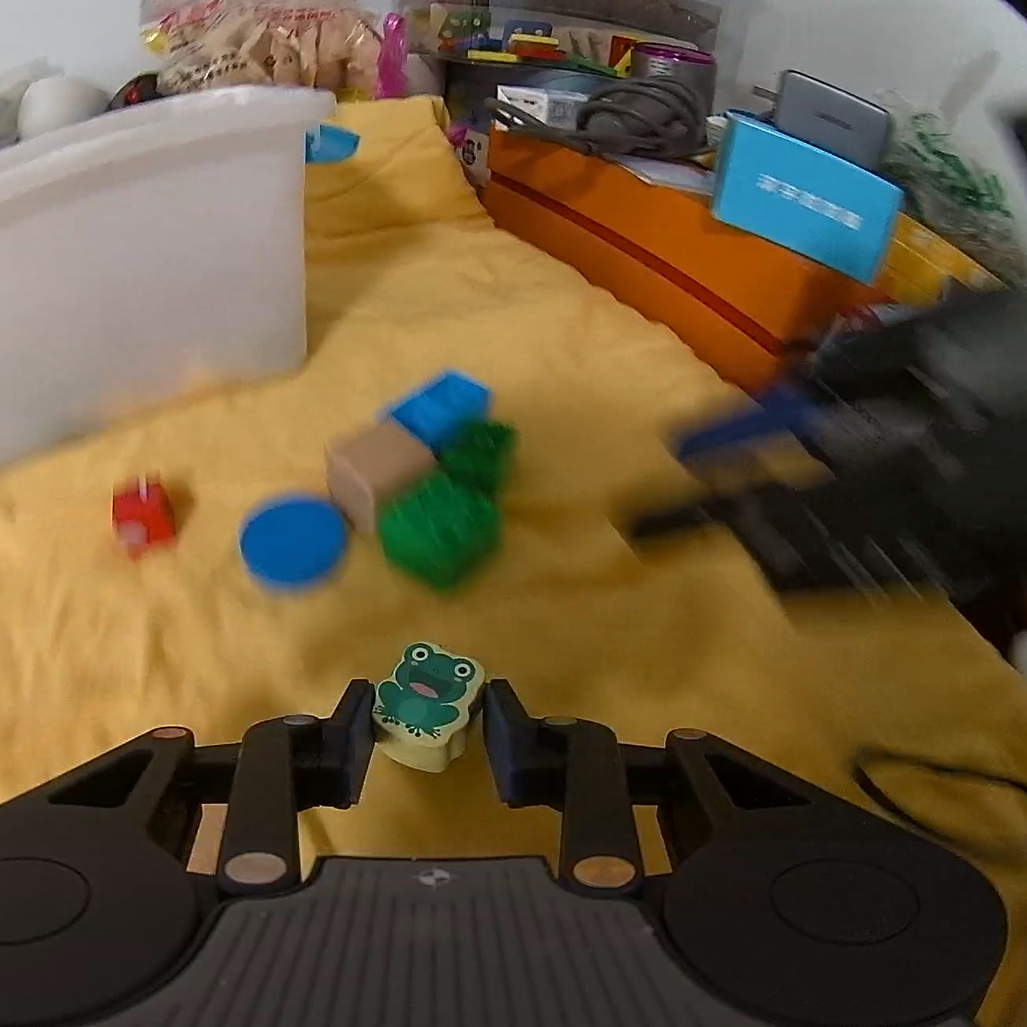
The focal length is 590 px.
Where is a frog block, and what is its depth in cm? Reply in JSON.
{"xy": [430, 690], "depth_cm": 14.2}
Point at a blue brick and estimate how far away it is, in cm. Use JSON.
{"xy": [435, 411], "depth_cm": 23.7}
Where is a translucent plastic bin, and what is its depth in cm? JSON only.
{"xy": [106, 265], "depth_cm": 19.1}
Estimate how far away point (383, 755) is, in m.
0.165
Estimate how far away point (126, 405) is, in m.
0.247
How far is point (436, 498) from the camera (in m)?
0.205
